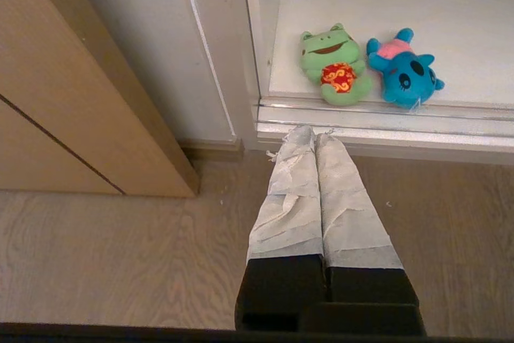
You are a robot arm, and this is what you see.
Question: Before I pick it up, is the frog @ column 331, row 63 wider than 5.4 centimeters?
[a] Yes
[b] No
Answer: [a] Yes

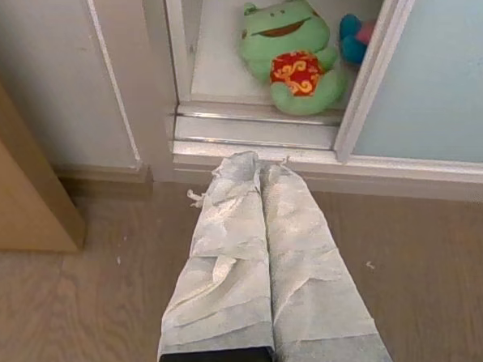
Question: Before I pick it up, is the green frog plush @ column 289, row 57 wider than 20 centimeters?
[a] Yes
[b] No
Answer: [b] No

